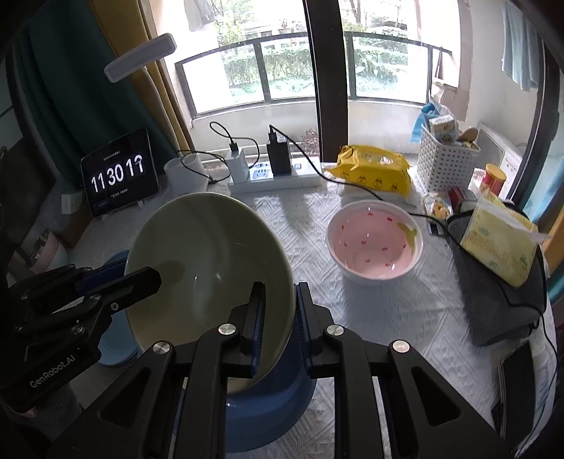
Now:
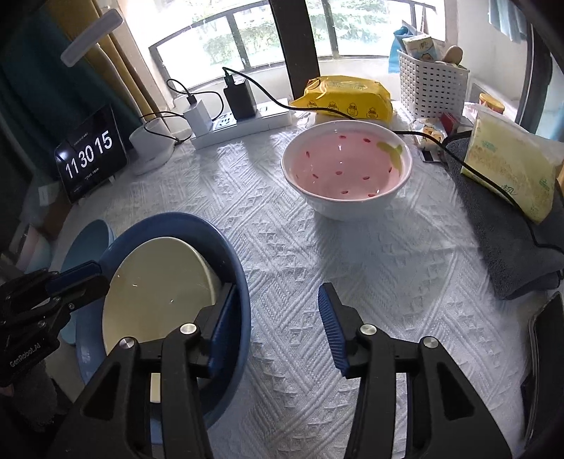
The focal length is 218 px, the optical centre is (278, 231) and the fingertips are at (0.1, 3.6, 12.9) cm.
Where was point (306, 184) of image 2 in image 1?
[340, 253]
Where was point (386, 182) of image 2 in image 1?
[400, 255]
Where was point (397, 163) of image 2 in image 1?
[411, 242]
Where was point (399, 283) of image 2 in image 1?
[401, 333]
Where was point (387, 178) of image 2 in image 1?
[401, 252]
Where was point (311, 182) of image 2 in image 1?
[342, 251]
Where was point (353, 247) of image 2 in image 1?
[371, 306]
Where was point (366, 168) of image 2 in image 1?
[385, 241]
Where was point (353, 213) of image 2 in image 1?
[374, 282]
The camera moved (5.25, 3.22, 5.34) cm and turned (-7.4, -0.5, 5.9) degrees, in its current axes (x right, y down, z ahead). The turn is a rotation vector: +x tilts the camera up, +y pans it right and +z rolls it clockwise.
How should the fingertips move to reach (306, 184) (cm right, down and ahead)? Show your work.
Match in image 1: (340, 253)
Lens distortion: small
Corrected for the turn = (340, 253) rotated by (7.4, 0.5, -5.9) degrees = (342, 218)
Shift in x = 342 - 306 = 36 px
Pixels from centre = 342 - 278 = 64 px
Depth = (focal length * move right - pixels from centre * move ahead) / shift = (218 * 5.25 - 64 * 5.34) / 36 = (1144.5 - 341.76) / 36 = 802.74 / 36 = 22.3 cm
Right of the camera = (x - centre x) * depth / focal length = (306 - 278) * 22.3 / 218 = 2.9 cm
Down from the camera = (y - centre y) * depth / focal length = (184 - 231) * 22.3 / 218 = -4.8 cm
From the fingertips = (right, down, depth) - fingertips = (2.9, -4.8, 22.3) - (0.1, 3.6, 12.9) = (2.8, -8.4, 9.4) cm
Between the fingers? no
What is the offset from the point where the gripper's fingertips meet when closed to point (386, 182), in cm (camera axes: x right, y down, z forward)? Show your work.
Match in image 1: (400, 255)
Lens distortion: too large to triangulate
Estimated depth ≈ 19.8 cm
Right of the camera ≈ 11.0 cm
Down from the camera ≈ -4.9 cm
From the fingertips = (right, down, depth) - fingertips = (11.0, -4.9, 19.8) - (0.1, 3.6, 12.9) = (10.9, -8.5, 6.9) cm
Between the fingers? no
